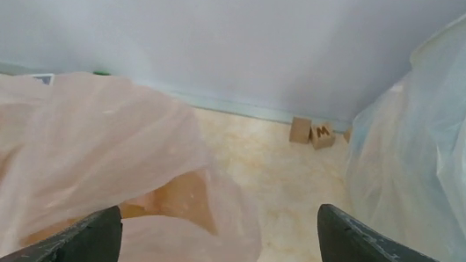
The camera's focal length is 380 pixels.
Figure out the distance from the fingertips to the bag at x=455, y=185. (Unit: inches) 4.9 inches
